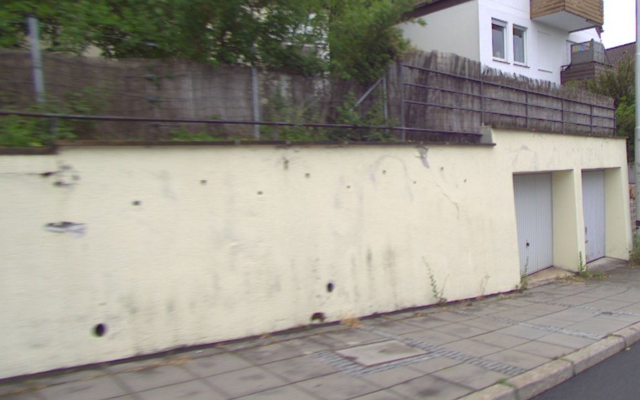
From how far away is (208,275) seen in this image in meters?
5.23

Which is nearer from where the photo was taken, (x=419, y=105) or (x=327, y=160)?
(x=327, y=160)

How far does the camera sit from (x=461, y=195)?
7.79m

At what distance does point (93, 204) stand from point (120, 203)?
21 centimetres

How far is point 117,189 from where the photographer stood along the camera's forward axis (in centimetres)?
475

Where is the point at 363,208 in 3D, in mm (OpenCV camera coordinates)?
(520, 100, 6458)

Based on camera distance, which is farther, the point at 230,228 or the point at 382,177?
the point at 382,177

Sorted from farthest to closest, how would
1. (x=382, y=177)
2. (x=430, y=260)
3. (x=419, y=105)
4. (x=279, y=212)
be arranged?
(x=419, y=105) > (x=430, y=260) > (x=382, y=177) > (x=279, y=212)

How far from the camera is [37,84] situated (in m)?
4.80

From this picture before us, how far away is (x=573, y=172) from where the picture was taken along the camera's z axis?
35.4ft

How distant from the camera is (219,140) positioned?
5253mm

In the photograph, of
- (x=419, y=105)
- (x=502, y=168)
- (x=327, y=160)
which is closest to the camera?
(x=327, y=160)

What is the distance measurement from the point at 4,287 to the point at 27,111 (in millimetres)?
1438

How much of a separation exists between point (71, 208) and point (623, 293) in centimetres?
800

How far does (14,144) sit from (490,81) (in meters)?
6.87

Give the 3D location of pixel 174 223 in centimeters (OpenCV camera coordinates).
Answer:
(-129, 20, 507)

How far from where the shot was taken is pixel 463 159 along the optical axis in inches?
311

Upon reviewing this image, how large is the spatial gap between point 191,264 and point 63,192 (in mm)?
1207

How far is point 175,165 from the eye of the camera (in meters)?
5.06

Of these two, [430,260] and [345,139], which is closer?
[345,139]

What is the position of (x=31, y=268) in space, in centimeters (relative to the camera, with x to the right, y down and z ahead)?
(-216, 49, 440)

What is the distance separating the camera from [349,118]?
6.87 meters

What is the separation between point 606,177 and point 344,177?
9634mm
